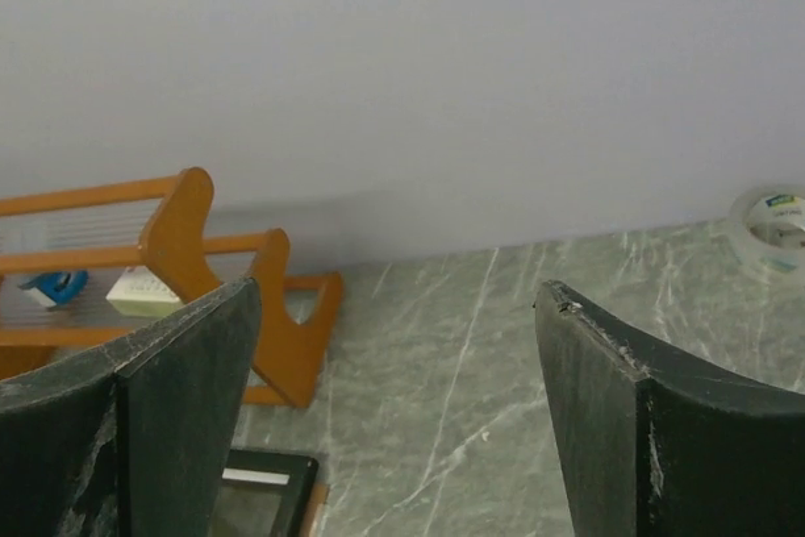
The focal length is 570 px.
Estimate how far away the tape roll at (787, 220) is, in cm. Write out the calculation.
Actual size ≈ 11.0 cm
Edges: (787, 186), (787, 284)
Size in the image = 284 - 186 = 98 px
Depth = focal length · actual size / size in the image = 570 · 11.0 / 98 = 64.0 cm
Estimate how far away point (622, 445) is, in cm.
8.6
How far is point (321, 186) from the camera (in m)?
0.720
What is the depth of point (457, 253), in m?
0.776
